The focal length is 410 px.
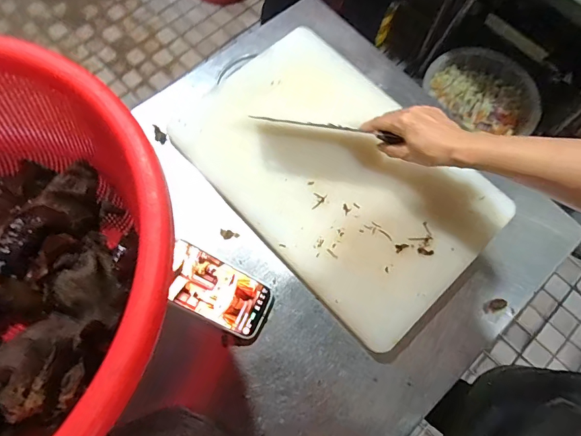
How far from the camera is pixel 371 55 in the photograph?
71.0cm

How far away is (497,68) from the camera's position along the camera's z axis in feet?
4.524

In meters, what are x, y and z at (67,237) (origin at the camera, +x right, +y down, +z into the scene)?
(-0.218, 0.019, 0.397)

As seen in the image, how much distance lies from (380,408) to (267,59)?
528mm

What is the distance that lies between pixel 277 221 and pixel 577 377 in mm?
413

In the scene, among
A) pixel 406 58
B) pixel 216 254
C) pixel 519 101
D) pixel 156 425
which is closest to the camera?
pixel 156 425

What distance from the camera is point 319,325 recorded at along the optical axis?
1.806 ft

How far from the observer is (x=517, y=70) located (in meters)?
1.365

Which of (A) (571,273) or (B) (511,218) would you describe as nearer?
(B) (511,218)

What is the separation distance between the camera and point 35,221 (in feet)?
1.294

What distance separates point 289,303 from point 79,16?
1.636 metres

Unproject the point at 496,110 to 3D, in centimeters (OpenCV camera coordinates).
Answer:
(67.1, -34.9, 134.0)

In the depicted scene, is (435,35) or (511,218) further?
(435,35)

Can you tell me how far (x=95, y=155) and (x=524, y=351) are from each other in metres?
1.394

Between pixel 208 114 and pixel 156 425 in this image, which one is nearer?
pixel 156 425

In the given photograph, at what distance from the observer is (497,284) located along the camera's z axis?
0.574 metres

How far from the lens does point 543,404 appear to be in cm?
47.0

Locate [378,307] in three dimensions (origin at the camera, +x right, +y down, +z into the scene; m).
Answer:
(0.114, 0.116, 0.535)

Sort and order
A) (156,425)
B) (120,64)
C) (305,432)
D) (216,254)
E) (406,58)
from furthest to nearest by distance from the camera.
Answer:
(406,58)
(120,64)
(216,254)
(305,432)
(156,425)

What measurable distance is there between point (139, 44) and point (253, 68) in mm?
1209

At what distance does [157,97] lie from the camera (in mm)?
663

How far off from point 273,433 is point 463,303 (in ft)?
0.994

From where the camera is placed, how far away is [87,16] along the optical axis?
1560 mm
